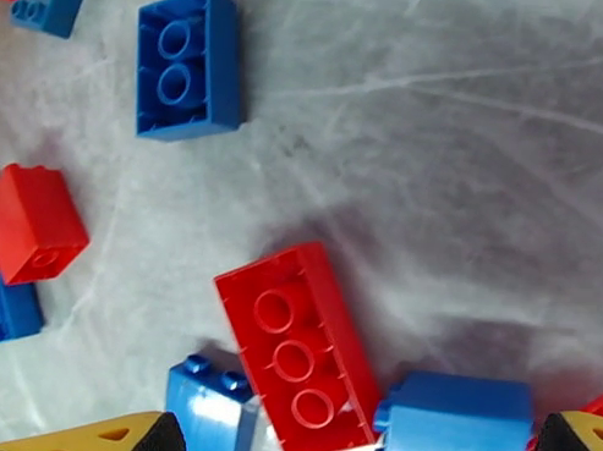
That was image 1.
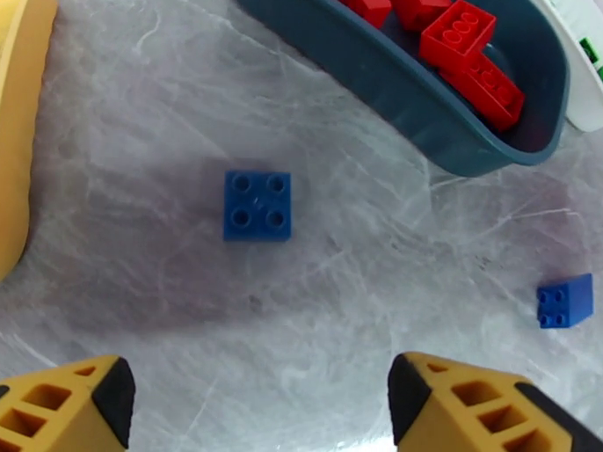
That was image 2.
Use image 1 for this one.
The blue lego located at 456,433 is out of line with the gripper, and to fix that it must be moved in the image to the left.
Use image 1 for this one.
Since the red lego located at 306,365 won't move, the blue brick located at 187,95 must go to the right in the image to meet it.
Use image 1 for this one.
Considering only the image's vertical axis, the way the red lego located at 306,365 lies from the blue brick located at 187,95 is down.
